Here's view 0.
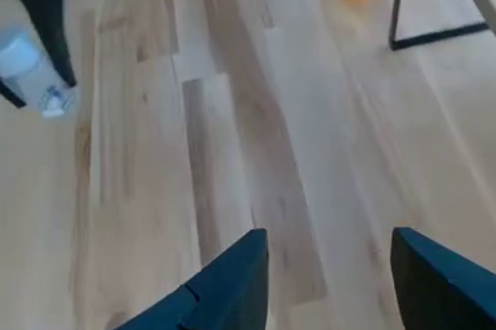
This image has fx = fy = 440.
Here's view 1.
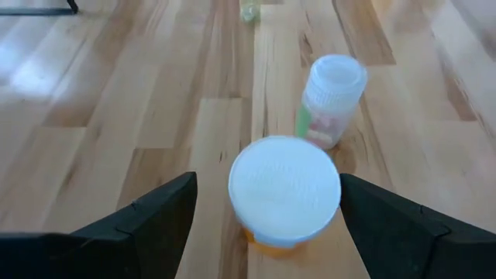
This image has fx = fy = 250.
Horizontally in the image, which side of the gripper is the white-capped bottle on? right
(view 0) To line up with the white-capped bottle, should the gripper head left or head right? left
